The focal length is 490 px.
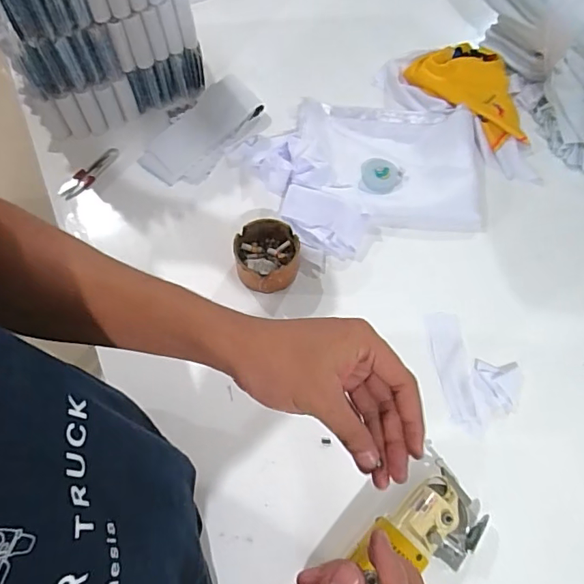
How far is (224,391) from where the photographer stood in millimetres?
578

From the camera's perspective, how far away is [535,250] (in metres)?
0.654

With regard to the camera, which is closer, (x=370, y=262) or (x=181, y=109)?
(x=370, y=262)

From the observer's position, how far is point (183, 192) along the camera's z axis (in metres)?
0.722

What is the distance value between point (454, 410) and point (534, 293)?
196 mm

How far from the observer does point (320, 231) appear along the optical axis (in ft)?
2.187

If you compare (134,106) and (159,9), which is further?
(134,106)

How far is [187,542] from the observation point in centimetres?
38.2

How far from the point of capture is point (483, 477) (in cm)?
53.6

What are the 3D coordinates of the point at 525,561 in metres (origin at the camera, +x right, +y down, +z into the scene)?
(0.245, 0.283, 0.500)

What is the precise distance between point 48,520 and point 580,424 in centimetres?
56.3

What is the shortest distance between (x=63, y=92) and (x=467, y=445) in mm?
708

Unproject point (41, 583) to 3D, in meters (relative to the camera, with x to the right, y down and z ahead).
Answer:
(-0.120, 0.140, 0.231)

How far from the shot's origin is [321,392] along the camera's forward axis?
0.332m

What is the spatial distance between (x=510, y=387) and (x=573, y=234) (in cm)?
25.1

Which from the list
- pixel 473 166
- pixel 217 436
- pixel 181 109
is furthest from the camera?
pixel 181 109

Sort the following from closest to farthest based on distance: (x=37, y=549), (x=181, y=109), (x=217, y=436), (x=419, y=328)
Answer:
(x=37, y=549) < (x=217, y=436) < (x=419, y=328) < (x=181, y=109)

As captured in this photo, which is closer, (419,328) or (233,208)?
(419,328)

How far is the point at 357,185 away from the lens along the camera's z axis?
708 mm

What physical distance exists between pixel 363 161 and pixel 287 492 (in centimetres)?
47.4

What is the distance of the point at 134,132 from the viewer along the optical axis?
0.766m

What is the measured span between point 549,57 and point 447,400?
0.518 metres

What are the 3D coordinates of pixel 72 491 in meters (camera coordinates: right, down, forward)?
(-0.115, 0.105, 0.256)
